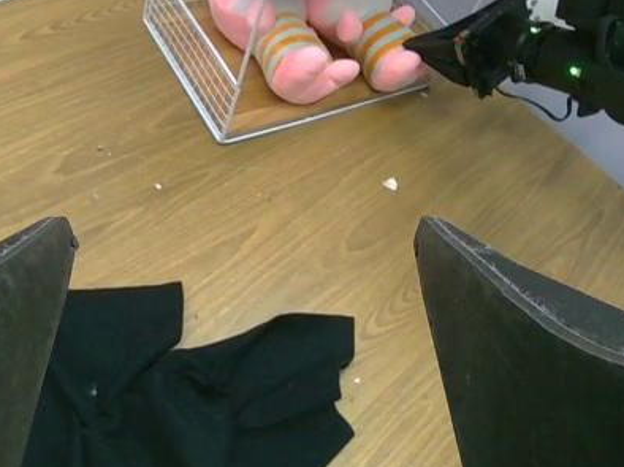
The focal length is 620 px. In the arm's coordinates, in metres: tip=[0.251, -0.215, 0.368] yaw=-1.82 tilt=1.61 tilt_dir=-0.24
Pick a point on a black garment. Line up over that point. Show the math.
Black garment: at (219, 434)
Spot straight below the gripper: below the picture
Error right in the picture ~ 0.050 m
Error up in the picture ~ 0.054 m
Picture right, in the arm's axes = (cos(yaw), sin(yaw)) = (cos(-1.82), sin(-1.82)) = (-0.247, -0.969)
Picture up, in the arm's axes = (-sin(yaw), cos(yaw)) = (0.969, -0.247)
Move = error right * picture right + error up * picture up = 0.050 * (-0.247, -0.969) + 0.054 * (0.969, -0.247) = (0.040, -0.062) m
New position = tip + move = (0.251, -0.215) + (0.040, -0.062) = (0.291, -0.277) m
Distance to move = sqrt(0.040**2 + (-0.062)**2) = 0.074 m
Lined up before the move (within 0.02 m)? 0.074 >= 0.02, so no
